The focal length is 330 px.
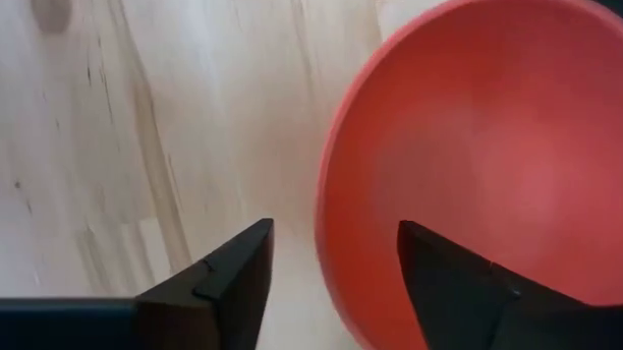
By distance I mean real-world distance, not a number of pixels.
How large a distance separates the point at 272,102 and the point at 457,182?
0.331ft

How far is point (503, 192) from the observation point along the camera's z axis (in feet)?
0.513

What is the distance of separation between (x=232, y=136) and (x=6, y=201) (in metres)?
0.111

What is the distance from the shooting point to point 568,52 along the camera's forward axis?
0.115 metres

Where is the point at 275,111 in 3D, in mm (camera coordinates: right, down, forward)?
(-19, -34, 176)

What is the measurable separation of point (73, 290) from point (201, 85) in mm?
121

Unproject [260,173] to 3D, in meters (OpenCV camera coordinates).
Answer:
(-0.027, -0.001, 0.176)

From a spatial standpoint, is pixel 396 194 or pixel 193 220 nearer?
pixel 396 194

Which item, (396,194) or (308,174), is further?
(308,174)

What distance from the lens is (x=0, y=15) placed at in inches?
5.96

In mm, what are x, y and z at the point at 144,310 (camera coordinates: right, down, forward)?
(-18, 15, 35)

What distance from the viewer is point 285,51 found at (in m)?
0.175

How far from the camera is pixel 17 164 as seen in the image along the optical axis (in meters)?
0.156

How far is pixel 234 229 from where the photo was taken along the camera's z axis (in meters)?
0.176

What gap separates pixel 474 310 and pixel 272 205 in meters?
0.125

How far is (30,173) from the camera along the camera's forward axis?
0.515 feet

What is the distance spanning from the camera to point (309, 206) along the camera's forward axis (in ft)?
0.598

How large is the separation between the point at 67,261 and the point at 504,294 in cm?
18.8

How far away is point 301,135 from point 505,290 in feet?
0.432

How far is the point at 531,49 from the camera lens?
0.118 m
